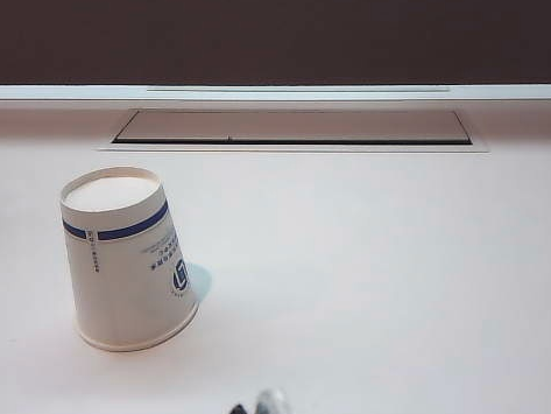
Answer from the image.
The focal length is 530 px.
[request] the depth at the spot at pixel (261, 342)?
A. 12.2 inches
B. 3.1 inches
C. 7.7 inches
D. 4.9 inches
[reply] A
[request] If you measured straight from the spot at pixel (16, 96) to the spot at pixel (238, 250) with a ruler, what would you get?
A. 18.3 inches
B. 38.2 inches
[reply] A
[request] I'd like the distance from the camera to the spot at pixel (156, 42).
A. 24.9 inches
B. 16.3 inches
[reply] A
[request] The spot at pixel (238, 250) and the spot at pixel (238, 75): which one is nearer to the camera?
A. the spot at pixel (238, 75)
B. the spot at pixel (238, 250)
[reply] B
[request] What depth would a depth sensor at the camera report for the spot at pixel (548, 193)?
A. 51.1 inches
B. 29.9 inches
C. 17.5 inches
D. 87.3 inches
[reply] C
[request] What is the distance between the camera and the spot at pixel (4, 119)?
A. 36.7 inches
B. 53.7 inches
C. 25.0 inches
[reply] C
